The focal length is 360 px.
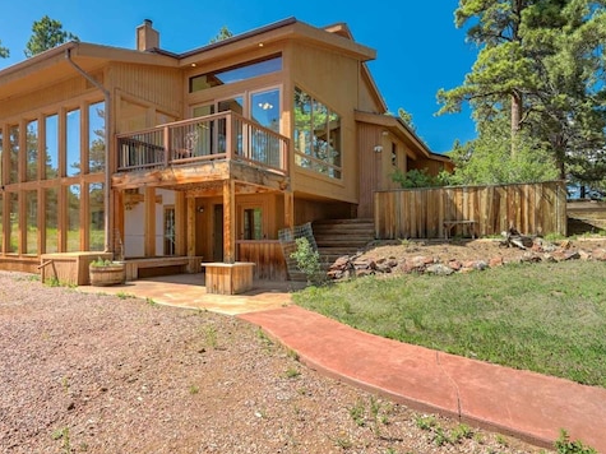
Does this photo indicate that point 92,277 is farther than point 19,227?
No

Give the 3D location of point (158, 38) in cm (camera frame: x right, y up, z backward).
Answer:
(-477, 627, -1233)

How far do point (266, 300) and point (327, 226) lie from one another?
18.4ft

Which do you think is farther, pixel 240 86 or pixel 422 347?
pixel 240 86

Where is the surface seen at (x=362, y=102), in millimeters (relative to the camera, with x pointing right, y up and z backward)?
(2370, 4863, -14148)

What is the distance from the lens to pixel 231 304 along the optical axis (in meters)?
6.23

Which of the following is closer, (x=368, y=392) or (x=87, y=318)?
(x=368, y=392)

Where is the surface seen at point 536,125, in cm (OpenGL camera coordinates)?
(1117, 484, -1694)

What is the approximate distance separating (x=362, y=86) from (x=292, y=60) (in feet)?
18.3

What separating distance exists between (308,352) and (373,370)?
0.75m

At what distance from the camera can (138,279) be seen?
938cm

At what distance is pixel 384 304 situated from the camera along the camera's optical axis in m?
5.52

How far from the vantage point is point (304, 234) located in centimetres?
999

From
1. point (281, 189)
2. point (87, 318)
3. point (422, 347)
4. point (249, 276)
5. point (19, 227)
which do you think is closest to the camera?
point (422, 347)

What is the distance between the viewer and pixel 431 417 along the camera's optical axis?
99.2 inches

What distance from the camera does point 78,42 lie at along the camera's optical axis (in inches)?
339

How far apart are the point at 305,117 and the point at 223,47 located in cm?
280

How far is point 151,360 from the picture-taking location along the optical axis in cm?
368

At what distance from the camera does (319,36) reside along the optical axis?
9.86 metres

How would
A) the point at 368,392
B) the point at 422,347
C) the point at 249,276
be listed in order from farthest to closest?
1. the point at 249,276
2. the point at 422,347
3. the point at 368,392

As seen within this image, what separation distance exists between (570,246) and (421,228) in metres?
3.45

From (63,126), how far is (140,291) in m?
6.22

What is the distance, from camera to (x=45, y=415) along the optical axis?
2712 millimetres
